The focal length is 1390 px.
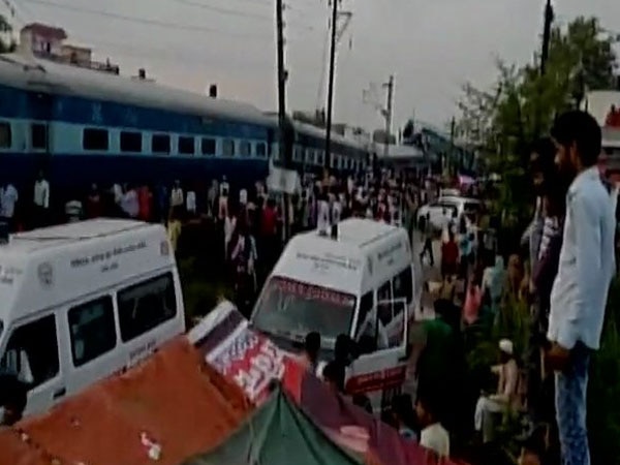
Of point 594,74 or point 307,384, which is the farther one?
point 594,74

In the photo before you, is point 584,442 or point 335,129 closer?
point 584,442

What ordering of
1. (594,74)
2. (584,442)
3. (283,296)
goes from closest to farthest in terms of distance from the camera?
(584,442) → (283,296) → (594,74)

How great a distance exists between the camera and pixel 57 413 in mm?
4613

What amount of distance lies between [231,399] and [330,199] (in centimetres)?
2744

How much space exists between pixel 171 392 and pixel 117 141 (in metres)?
21.4

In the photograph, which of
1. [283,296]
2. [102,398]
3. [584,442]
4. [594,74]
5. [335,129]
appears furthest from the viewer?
[335,129]

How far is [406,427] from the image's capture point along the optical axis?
850 cm

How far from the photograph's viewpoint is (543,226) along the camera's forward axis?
23.6 feet

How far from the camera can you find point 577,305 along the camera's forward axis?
5.72 meters

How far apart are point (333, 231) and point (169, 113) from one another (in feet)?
44.4

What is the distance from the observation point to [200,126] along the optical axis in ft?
104

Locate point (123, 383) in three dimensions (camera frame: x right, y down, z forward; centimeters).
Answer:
(-65, 53, 487)

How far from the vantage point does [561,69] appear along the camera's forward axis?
2172cm

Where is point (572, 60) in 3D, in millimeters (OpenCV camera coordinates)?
(4826, -3157, 25516)

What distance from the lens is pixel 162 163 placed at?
28.8m

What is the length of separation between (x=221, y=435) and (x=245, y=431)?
119mm

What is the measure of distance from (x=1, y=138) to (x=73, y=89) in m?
2.74

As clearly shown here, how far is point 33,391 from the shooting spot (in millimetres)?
10812

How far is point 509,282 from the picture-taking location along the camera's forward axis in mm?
12898

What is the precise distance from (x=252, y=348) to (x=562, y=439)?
1665 millimetres

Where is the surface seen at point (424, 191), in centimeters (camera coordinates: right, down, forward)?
(447, -160, 5444)

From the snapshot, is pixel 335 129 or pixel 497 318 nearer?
pixel 497 318
